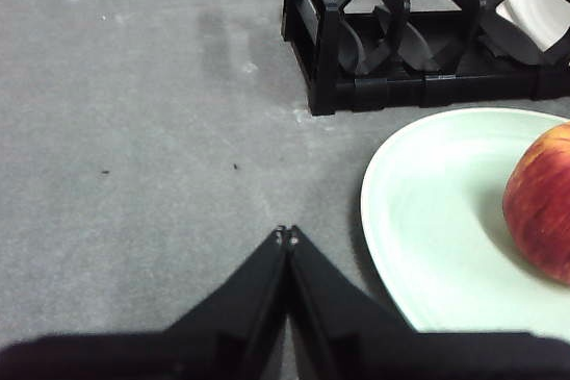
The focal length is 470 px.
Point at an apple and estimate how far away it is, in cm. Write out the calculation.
Location: (556, 197)
Endpoints: (556, 126), (556, 279)
Size in the image = 279 - 126 = 153 px
Real size: about 6.9 cm
Distance from the camera = focal length * real size / size in the image = 470 * 6.9 / 153 = 21.2 cm
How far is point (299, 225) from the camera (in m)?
0.248
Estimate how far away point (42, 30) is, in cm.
37.9
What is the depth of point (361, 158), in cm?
29.2
